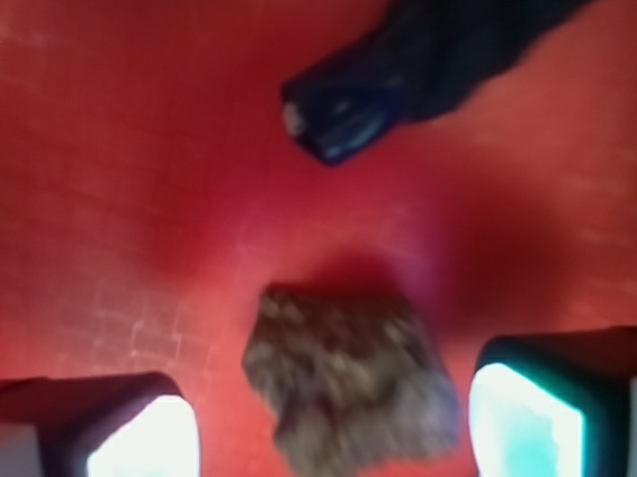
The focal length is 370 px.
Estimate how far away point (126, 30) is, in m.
0.05
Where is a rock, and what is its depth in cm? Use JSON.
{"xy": [352, 380], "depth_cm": 5.1}
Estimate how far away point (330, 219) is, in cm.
6.5
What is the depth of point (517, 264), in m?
0.07
